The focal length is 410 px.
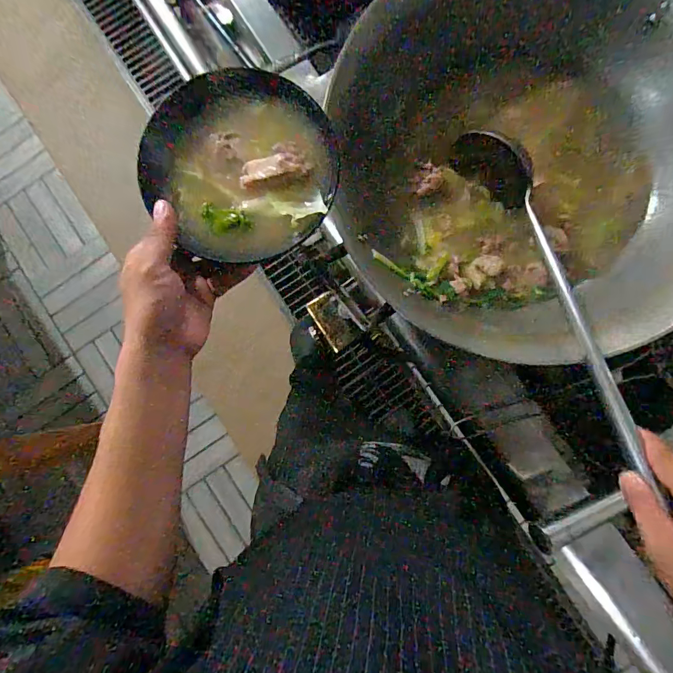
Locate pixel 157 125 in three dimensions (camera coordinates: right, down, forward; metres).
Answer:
(-0.155, -0.183, 0.360)

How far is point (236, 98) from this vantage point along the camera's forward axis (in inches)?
14.64

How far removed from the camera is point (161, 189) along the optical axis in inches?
14.42

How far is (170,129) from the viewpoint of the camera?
0.364 m

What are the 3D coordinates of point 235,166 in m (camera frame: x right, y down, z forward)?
(-0.090, -0.151, 0.367)

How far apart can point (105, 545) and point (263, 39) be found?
71.0cm

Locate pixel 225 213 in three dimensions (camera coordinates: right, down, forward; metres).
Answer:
(-0.099, -0.110, 0.370)

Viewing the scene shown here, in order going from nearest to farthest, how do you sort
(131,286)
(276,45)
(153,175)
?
(131,286)
(153,175)
(276,45)

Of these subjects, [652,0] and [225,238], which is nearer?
[225,238]

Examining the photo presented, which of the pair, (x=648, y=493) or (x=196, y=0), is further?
(x=196, y=0)

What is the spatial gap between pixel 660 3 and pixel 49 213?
783 millimetres

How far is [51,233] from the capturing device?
1.775 ft

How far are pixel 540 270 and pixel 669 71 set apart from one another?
0.974ft

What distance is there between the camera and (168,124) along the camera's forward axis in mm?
362

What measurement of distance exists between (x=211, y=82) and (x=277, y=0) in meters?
0.412

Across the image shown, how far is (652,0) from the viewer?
0.484 m

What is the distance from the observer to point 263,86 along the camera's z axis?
37.7 centimetres

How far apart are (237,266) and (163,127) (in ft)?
0.438

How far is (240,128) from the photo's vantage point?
0.374m

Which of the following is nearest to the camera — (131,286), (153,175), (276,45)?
(131,286)

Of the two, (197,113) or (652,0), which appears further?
(652,0)

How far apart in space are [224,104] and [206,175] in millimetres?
65

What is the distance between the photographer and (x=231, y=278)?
383 millimetres
